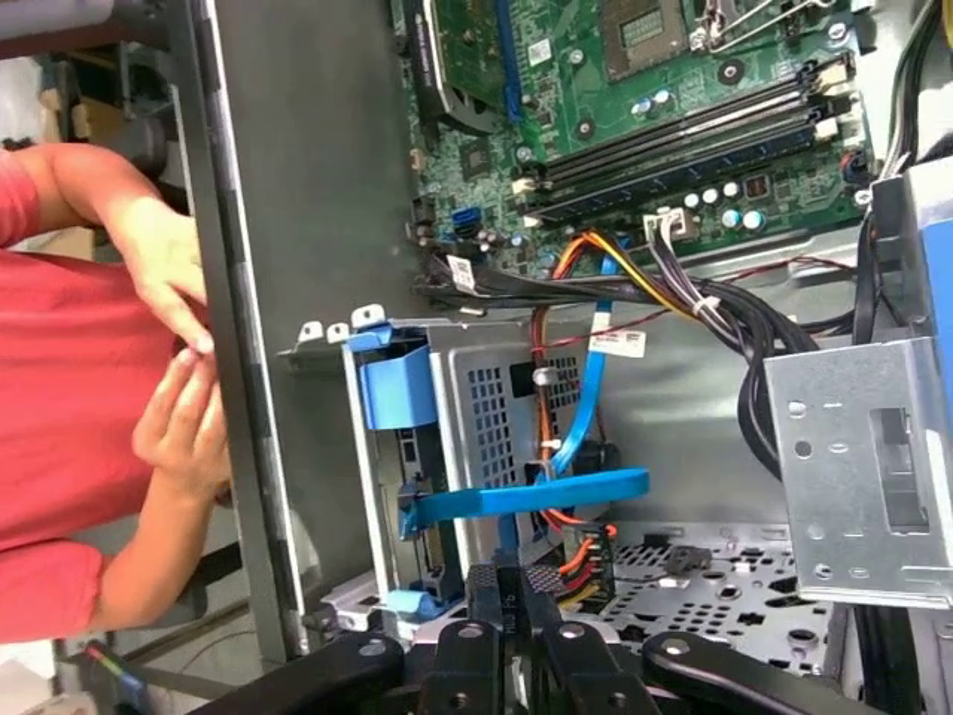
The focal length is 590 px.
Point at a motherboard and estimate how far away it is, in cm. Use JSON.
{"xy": [568, 118], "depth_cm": 32.7}
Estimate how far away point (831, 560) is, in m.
0.142
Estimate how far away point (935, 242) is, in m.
0.120
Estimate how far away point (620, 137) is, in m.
0.304
